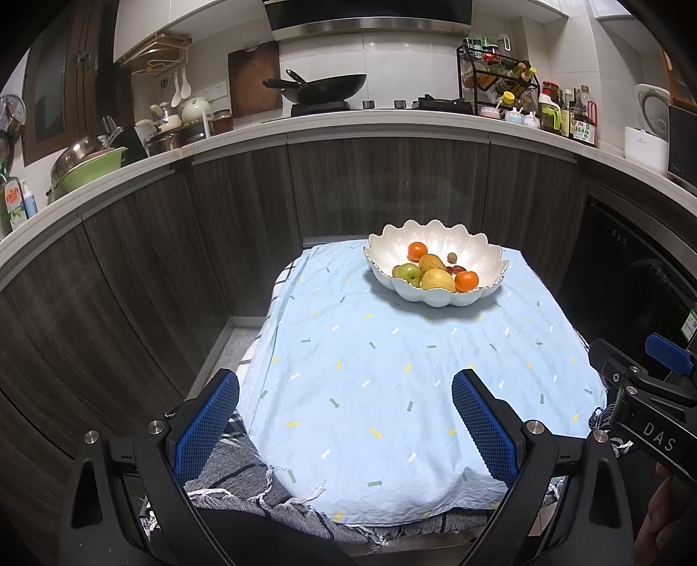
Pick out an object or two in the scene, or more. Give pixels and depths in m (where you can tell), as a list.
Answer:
- wok (322,85): 0.688 m
- green apple (409,273)
- white scalloped bowl (488,254): 0.499 m
- light blue cloth (392,370): 0.350 m
- white counter (348,119): 0.588 m
- checked blanket (244,474): 0.200 m

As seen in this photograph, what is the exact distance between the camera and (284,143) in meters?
0.657

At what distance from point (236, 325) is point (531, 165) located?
1.289 m

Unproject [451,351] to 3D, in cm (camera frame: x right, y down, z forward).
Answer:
(15.6, 8.0, 36.7)

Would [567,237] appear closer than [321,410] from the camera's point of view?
No

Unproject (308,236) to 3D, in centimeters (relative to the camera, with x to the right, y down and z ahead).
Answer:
(-11.7, -19.2, 83.5)

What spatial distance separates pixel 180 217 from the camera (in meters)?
0.726

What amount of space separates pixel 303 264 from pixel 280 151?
0.366m

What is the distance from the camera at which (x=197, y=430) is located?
70 mm

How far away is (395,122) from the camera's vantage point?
0.581 meters

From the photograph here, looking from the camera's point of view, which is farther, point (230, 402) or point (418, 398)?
point (418, 398)

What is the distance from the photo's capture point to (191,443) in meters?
0.065

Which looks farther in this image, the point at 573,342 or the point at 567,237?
the point at 567,237

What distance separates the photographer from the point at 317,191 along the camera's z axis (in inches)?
29.20

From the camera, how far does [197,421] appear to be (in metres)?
0.071

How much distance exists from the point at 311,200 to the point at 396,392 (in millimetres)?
623

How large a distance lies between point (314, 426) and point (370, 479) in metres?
0.092

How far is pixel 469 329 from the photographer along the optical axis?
397mm
